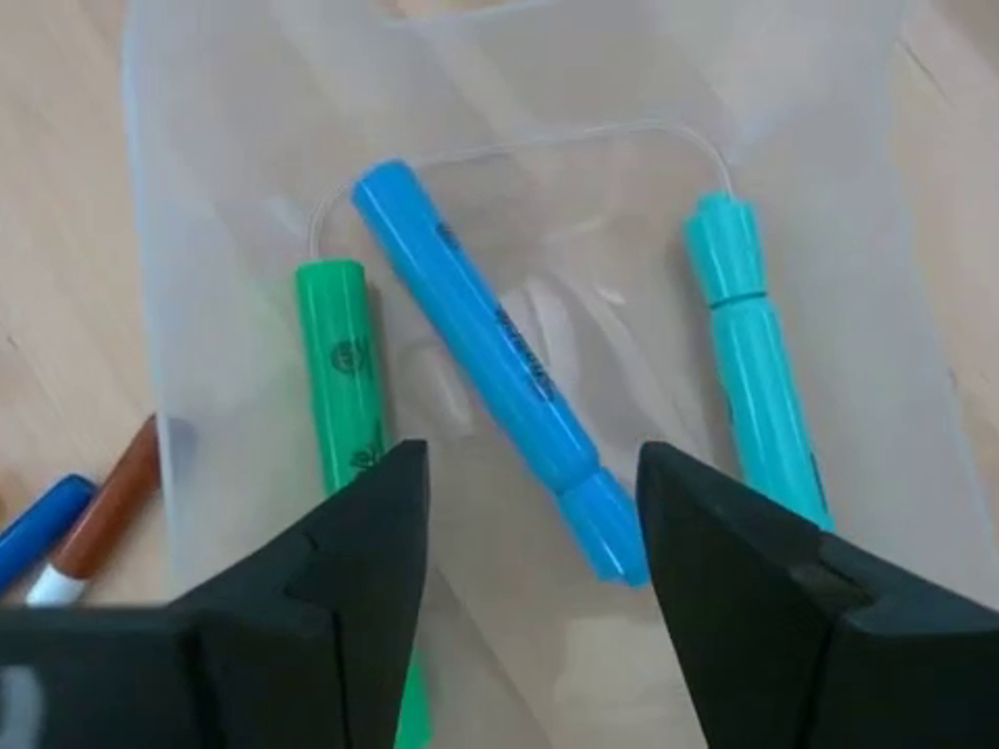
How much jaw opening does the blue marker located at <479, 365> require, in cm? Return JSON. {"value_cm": 1.6}
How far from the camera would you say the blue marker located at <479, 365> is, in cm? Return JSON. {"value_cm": 16.0}
